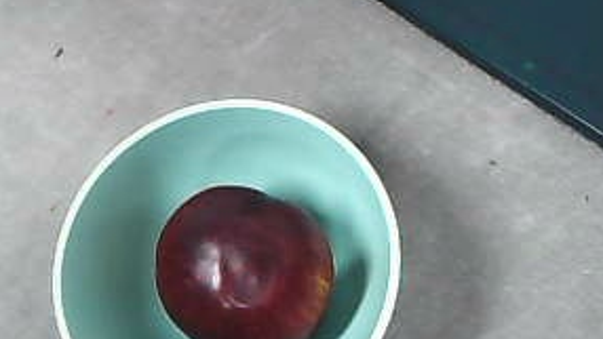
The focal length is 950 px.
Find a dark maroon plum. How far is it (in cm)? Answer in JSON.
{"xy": [241, 257], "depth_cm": 31.3}
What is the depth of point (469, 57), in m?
0.373
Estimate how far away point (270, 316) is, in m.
0.313
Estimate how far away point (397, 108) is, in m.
0.379
